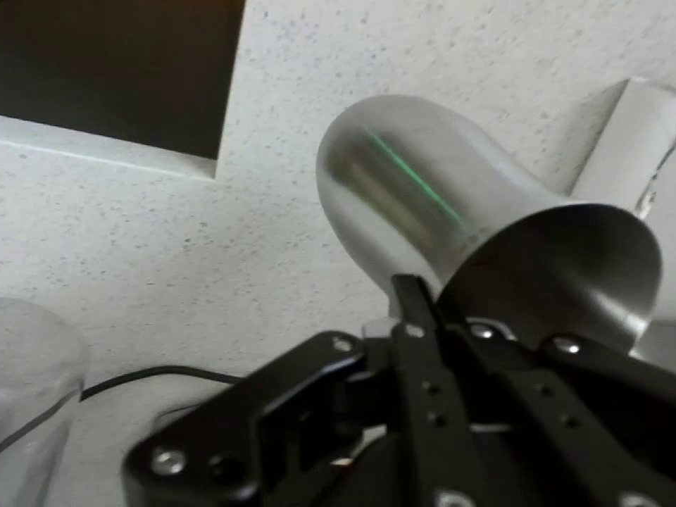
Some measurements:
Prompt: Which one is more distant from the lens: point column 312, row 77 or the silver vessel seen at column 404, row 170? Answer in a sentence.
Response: In terms of distance to the camera, between point column 312, row 77 and the silver vessel seen at column 404, row 170 the larger belongs to point column 312, row 77.

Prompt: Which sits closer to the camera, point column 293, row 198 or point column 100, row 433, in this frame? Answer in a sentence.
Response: In the depth comparison of point column 293, row 198 and point column 100, row 433, the closer one is point column 293, row 198.

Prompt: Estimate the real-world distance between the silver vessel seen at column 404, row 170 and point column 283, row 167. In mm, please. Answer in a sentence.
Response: The straight-line distance between the silver vessel seen at column 404, row 170 and point column 283, row 167 is 186 mm.

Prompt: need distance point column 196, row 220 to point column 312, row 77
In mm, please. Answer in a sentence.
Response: As the crow flies, point column 196, row 220 to point column 312, row 77 is 134 mm.

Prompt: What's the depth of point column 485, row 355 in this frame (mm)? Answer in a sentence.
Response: In this image, the depth of point column 485, row 355 is roughly 118 mm.

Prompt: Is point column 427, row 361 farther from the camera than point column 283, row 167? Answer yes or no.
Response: No

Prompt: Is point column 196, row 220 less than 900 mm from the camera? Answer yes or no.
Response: Yes

